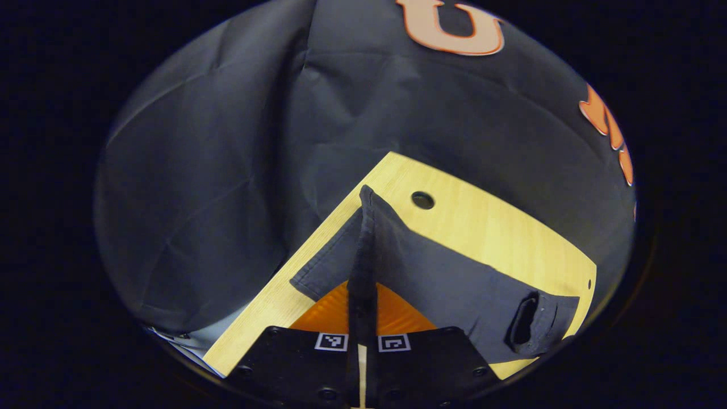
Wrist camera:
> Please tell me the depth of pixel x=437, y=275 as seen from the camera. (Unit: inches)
7.4 inches
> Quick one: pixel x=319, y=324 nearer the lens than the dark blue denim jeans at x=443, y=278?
Yes
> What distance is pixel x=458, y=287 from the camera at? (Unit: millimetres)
180 millimetres
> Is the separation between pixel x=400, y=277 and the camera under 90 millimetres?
No
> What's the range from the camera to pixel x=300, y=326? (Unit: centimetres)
6.7 centimetres
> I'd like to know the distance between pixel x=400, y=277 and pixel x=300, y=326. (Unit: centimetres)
13.4 centimetres
